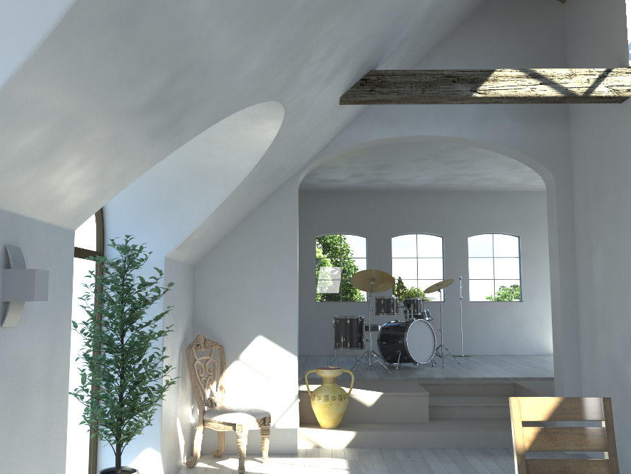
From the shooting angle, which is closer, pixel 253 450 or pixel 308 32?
pixel 308 32

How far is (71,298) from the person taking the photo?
319 centimetres

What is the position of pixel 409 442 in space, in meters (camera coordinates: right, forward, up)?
(0.94, 6.32, -2.05)

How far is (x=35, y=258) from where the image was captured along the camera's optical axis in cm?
278

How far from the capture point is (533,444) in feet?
9.52

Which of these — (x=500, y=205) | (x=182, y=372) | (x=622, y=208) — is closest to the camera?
(x=622, y=208)

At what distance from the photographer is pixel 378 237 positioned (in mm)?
11458

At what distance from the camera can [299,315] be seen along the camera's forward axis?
1133 centimetres

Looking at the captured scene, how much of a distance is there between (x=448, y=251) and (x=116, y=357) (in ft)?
26.8

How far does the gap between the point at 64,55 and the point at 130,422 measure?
124 inches

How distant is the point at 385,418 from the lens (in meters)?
6.80

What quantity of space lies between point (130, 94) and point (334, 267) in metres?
9.13

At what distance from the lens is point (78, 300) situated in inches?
183

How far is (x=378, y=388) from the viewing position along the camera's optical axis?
7.14 meters

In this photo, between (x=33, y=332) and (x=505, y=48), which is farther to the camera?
(x=505, y=48)

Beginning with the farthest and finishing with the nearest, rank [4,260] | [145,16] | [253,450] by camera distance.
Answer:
[253,450] → [4,260] → [145,16]

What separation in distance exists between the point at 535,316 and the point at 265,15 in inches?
382

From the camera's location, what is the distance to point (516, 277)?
11.5m

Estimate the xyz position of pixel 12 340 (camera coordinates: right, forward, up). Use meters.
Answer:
(-1.23, 2.58, -0.42)

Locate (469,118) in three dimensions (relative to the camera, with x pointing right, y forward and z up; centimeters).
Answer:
(156, 639, 119)

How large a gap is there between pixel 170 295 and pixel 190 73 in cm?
285

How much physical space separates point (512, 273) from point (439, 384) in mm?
4416

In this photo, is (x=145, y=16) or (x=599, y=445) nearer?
(x=145, y=16)
